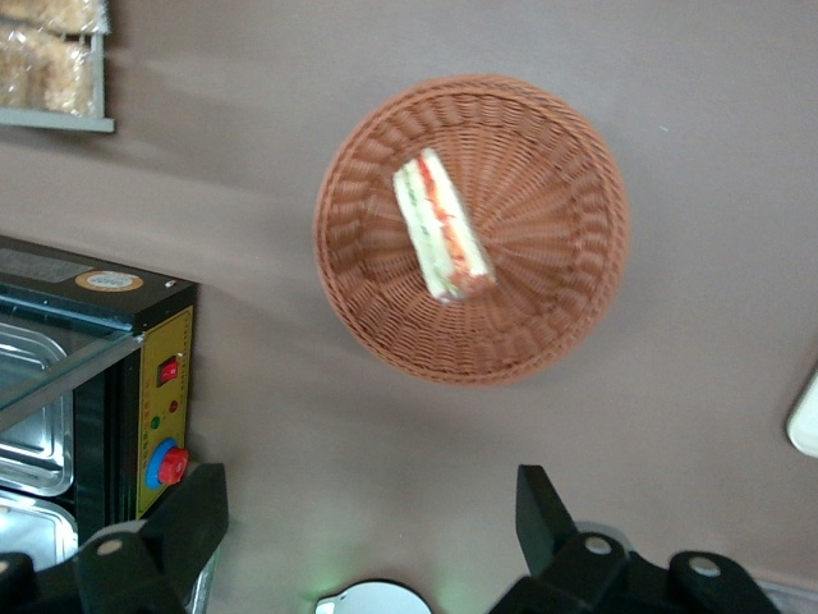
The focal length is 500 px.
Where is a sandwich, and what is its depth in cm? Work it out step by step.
Pixel: (441, 229)
Edge pixels: (411, 239), (465, 213)
Apparent size = √((465 − 411)² + (239 − 213)²) = 60 px
True size ≈ 5.2 cm
Depth = focal length × true size / apparent size = 500 × 5.2 / 60 = 43.3 cm
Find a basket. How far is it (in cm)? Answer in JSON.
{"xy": [550, 307], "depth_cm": 51.2}
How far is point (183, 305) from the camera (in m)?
0.538
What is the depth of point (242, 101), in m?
0.500
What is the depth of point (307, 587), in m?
0.694
